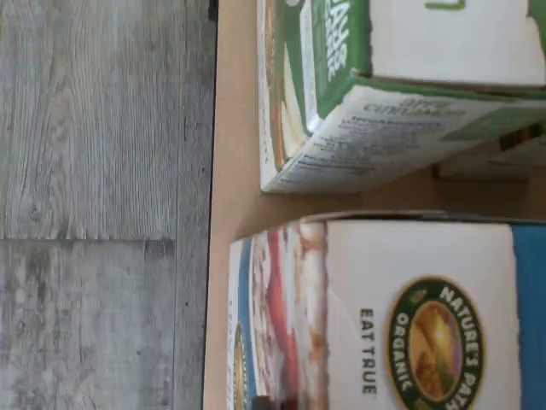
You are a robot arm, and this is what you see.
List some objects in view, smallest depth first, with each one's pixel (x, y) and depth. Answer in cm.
1. Nature's Path oatmeal box: [333, 312]; 10.9 cm
2. green and white box: [479, 42]; 11.7 cm
3. Nature's Path oatmeal box: [355, 95]; 12.0 cm
4. green and white box: [521, 155]; 25.2 cm

